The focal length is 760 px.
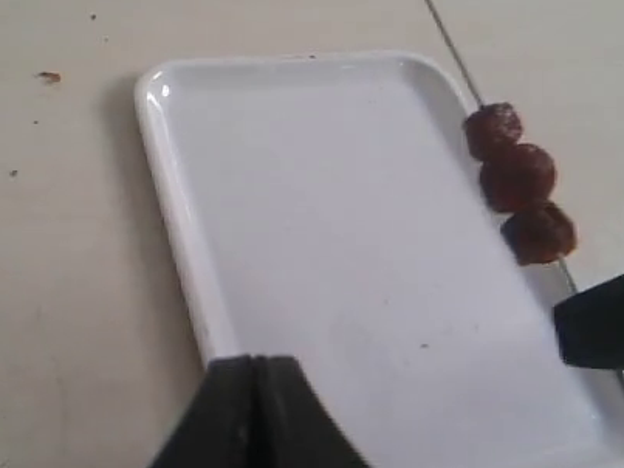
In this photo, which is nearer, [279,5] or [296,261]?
[296,261]

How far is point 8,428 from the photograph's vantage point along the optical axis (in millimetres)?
282

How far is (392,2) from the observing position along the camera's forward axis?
51.9cm

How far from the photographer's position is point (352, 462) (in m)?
0.086

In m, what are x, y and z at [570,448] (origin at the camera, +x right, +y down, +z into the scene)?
(0.111, 0.093, 0.348)

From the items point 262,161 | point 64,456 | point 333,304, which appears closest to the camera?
point 64,456

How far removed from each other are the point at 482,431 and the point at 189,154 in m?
0.190

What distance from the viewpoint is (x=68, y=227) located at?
341 mm

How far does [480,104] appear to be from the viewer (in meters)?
0.478

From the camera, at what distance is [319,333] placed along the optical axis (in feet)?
1.135

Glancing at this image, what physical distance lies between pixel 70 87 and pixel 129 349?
157 mm

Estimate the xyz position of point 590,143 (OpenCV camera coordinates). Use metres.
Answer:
(0.168, -0.056, 0.484)

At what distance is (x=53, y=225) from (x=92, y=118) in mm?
71

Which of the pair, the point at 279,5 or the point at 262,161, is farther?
the point at 279,5

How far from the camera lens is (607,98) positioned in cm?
51.6

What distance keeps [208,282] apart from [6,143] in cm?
12.2

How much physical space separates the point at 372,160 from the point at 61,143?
16.6cm

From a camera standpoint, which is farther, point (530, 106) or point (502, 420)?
point (530, 106)

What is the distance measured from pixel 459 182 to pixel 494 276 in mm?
61

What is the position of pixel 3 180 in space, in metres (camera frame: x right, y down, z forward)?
(-0.144, -0.025, 0.346)

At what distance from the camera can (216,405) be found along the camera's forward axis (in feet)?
0.324

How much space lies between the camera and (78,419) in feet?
0.956

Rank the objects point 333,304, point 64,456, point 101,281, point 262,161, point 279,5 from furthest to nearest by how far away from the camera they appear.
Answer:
point 279,5
point 262,161
point 333,304
point 101,281
point 64,456
